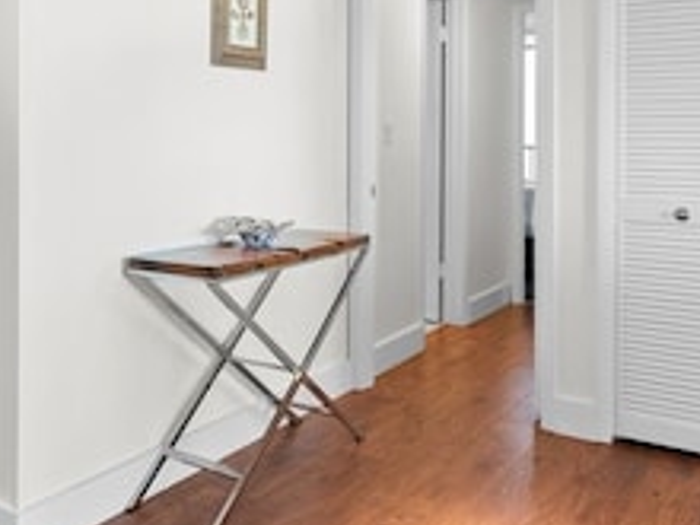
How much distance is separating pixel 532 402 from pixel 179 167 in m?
2.12

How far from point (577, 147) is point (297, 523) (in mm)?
1925

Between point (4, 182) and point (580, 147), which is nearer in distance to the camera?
point (4, 182)

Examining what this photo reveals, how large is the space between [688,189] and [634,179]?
0.62ft

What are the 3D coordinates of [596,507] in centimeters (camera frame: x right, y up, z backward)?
(76, -78, -321)

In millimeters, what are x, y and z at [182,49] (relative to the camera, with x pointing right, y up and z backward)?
(-606, 767, -2990)

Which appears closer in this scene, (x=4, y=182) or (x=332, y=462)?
(x=4, y=182)

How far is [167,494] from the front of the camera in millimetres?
3023

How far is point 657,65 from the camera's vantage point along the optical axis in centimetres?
363

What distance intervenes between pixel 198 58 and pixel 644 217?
1.88 metres

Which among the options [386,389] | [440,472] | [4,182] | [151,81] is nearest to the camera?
[4,182]

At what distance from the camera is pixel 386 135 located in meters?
4.57

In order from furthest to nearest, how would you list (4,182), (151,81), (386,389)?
1. (386,389)
2. (151,81)
3. (4,182)

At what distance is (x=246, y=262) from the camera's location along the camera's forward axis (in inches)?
104

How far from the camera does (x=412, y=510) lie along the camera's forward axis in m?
3.06

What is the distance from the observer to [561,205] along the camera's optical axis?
151 inches

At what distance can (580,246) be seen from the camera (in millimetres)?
3847

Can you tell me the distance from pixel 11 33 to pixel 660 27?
2527mm

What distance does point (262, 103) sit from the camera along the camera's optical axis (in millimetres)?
3521

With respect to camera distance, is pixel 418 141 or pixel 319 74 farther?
pixel 418 141

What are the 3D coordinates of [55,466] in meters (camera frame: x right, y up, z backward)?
(-0.90, -0.61, -2.57)

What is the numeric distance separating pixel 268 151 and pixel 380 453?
1264 millimetres

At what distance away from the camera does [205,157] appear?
3169 mm
